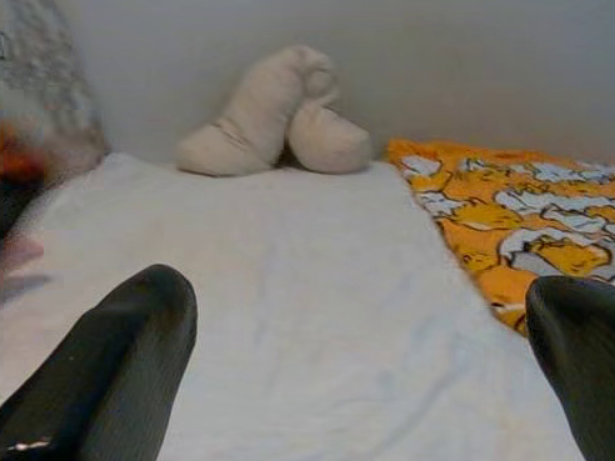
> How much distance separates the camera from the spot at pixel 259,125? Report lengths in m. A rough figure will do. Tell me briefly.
The distance between the lens and the spot at pixel 259,125 is 1.22 meters.
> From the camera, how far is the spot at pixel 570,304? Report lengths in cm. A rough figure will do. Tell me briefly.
The range from the camera to the spot at pixel 570,304 is 9 centimeters.
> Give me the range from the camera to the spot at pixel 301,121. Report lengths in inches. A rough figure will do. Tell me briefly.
The spot at pixel 301,121 lies at roughly 48 inches from the camera.
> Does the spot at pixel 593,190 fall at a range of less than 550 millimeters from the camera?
no
